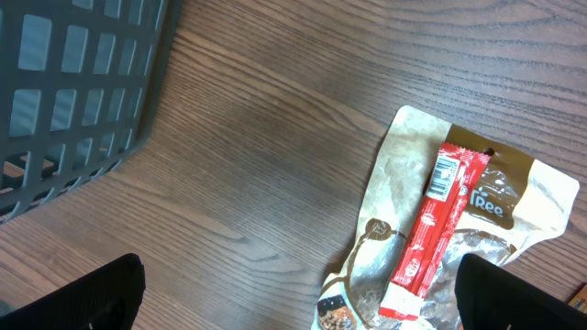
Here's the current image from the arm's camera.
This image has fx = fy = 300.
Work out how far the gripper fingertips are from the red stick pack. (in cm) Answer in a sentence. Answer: The straight-line distance between the gripper tips and the red stick pack is 17.5 cm.
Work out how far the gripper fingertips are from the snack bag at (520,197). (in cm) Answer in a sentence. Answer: The straight-line distance between the gripper tips and the snack bag at (520,197) is 22.1 cm.
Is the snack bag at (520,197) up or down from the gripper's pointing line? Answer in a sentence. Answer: In the end effector's frame, the vertical direction toward the snack bag at (520,197) is down.
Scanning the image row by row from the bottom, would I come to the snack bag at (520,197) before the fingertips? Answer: No.
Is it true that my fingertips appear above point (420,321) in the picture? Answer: Yes.
